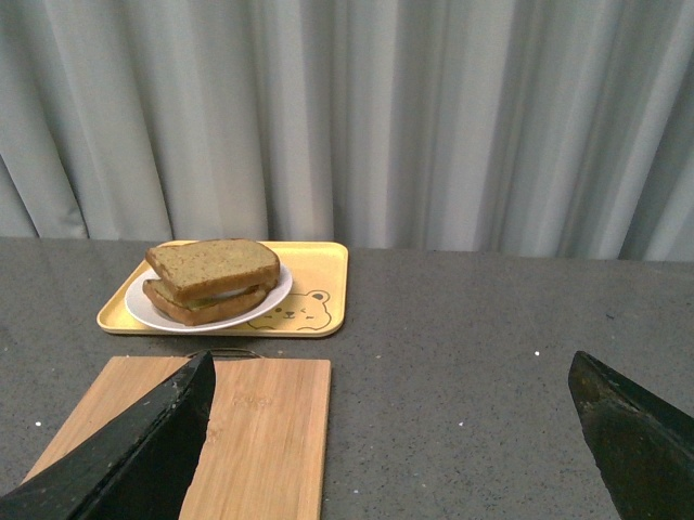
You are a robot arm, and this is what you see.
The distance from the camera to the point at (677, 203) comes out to 639 mm.
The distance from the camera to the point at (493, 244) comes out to 744 mm.
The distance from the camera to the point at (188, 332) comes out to 486 mm.
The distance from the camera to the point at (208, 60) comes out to 573 mm.
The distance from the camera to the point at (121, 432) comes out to 71 mm.
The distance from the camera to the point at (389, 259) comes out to 699 mm.
